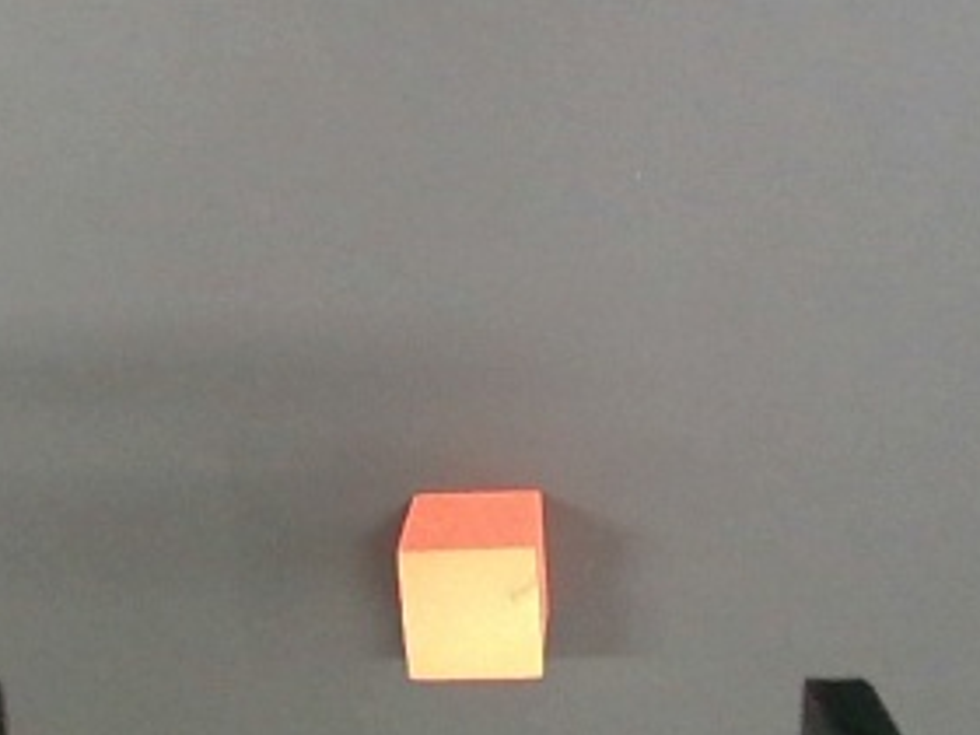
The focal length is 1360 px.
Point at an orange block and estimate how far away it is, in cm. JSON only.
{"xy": [470, 551], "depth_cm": 58.7}
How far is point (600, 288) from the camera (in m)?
0.613
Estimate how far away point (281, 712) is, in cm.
67.6
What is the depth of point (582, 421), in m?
0.629
